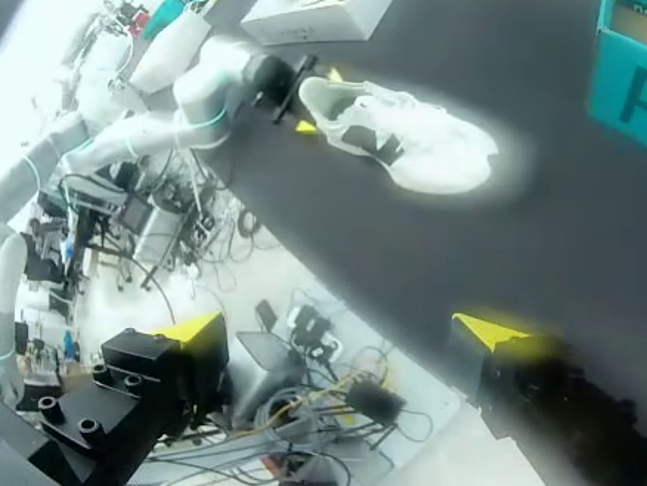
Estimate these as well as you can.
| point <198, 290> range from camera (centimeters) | 189.2 |
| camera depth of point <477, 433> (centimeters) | 83.0 |
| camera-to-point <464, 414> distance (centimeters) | 86.7 |
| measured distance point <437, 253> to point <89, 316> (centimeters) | 474.9 |
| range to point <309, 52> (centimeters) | 60.7 |
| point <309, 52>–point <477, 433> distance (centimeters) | 124.9 |
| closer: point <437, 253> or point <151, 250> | point <437, 253> |
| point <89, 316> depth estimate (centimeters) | 342.5 |
